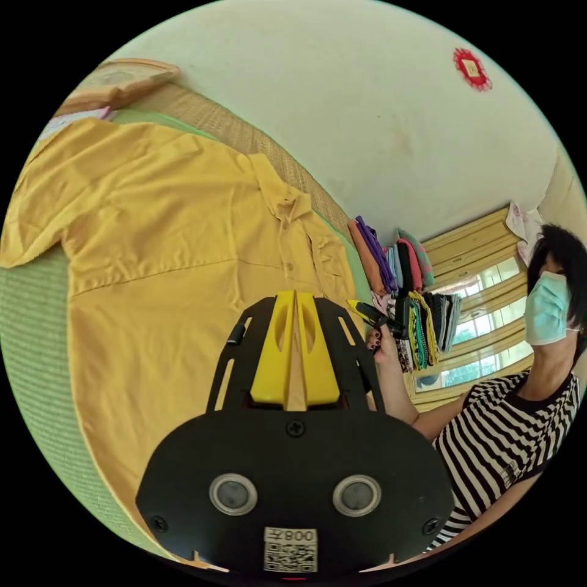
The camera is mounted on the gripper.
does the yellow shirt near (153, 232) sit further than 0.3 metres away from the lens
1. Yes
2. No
2.
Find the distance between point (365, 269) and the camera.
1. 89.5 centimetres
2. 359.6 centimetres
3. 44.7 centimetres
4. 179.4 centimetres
1.
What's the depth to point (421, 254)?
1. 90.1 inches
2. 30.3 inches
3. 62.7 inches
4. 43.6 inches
4.
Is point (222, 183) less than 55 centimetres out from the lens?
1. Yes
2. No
1.
